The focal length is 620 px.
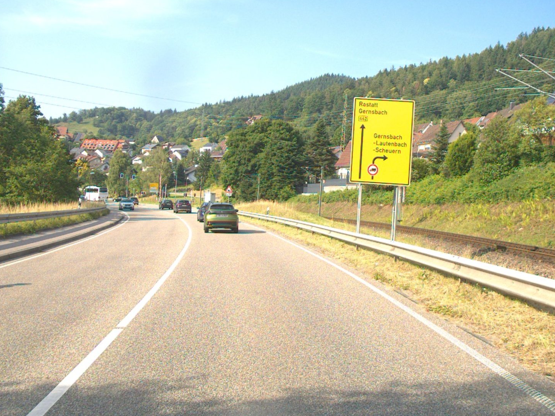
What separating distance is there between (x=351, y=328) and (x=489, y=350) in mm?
1714

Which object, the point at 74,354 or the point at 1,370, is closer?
the point at 1,370

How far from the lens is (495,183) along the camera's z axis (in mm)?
53545

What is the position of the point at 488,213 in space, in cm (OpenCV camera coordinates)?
(1602, 39, 4722)

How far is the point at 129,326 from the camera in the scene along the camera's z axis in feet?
25.7

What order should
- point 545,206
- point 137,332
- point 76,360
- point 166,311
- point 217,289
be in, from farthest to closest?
1. point 545,206
2. point 217,289
3. point 166,311
4. point 137,332
5. point 76,360

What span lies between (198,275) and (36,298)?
3.89 metres

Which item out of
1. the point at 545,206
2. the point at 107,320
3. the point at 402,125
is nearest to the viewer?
the point at 107,320

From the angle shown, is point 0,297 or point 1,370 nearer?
point 1,370

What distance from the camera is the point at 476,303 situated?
878 cm

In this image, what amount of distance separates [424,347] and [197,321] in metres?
3.00

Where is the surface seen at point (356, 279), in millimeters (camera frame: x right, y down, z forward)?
(1603, 1389, 12596)

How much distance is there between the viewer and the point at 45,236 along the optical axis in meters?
23.2

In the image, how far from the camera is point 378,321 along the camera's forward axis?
8251 millimetres

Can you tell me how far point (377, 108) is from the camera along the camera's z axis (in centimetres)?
2057

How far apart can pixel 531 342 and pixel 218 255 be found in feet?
39.7

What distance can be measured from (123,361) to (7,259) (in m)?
11.8

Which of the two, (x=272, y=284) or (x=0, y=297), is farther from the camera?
(x=272, y=284)

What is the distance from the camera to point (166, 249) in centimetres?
1987

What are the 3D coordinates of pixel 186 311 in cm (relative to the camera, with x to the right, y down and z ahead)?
(-131, 141, 886)

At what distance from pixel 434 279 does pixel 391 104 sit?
1079 centimetres

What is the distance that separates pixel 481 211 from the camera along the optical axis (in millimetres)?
49156

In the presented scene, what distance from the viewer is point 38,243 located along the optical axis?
20412 millimetres
